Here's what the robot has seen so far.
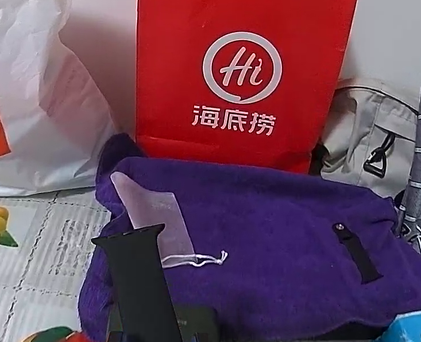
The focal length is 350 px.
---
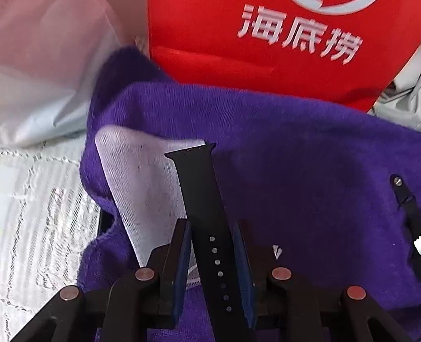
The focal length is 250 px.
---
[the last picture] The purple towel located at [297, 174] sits 198 mm from the camera.
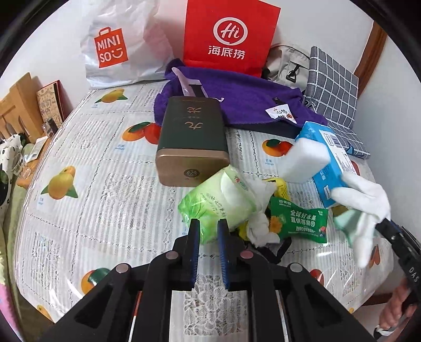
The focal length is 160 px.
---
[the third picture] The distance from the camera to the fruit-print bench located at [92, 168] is 203 mm.
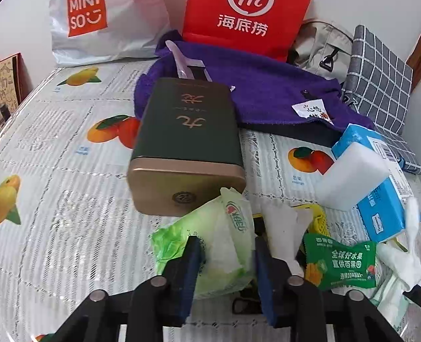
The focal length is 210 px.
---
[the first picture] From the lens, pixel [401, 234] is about 408 mm away.
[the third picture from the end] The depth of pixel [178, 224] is 116 mm.
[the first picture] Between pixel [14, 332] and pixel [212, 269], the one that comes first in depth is pixel [14, 332].
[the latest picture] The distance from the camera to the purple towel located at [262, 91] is 328 mm.
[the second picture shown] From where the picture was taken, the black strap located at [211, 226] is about 127 mm away.
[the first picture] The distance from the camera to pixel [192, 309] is 233 mm.
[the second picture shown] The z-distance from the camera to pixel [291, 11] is 135 mm.
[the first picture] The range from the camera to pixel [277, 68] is 376 mm.
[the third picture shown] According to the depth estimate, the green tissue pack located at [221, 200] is 147 mm from the camera.
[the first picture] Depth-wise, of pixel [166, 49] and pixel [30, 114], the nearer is pixel [30, 114].
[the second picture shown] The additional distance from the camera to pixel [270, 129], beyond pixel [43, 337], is 152 mm.
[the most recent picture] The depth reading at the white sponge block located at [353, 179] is 167 mm.
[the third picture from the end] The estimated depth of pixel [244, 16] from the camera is 144 mm.
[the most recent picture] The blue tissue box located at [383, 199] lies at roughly 173 mm from the camera.
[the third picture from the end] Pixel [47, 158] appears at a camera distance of 173 mm.
